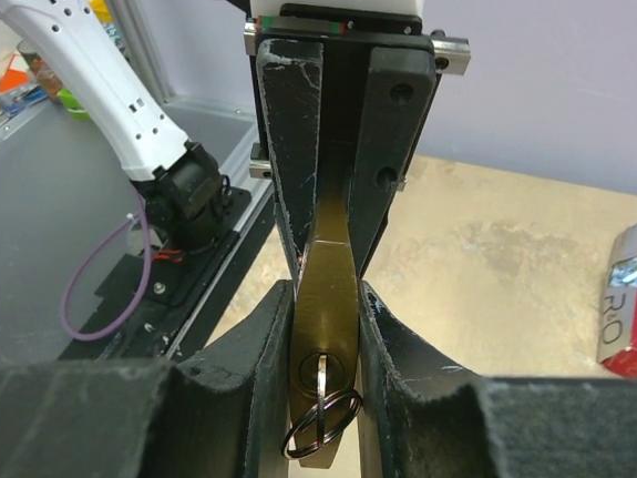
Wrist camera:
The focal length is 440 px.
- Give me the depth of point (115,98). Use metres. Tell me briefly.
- Seen from the camera, point (115,98) lies at a depth of 0.411 metres.
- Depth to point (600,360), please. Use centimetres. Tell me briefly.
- Point (600,360) appears at a camera distance of 43.5 centimetres.
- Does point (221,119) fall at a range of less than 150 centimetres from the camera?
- Yes.
